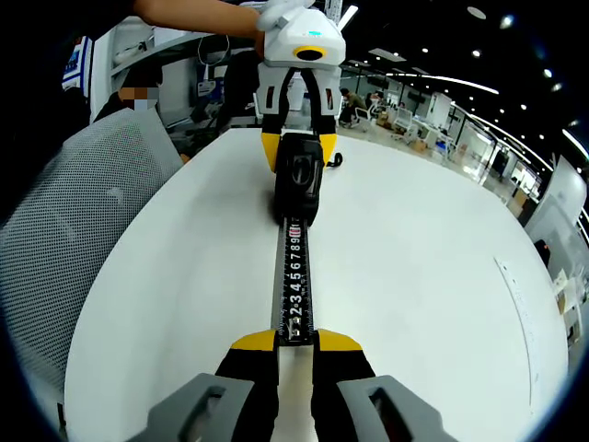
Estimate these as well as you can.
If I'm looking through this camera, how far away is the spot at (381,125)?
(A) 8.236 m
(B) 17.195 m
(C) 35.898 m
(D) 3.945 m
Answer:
D
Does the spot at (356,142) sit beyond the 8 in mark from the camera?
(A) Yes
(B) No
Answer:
A
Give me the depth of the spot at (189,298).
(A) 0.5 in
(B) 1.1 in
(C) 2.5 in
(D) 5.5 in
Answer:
D
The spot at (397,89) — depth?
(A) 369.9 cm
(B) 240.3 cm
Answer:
A
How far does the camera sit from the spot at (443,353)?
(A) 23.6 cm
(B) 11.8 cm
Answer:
B
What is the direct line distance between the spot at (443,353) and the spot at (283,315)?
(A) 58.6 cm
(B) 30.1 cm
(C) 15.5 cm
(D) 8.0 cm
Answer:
C
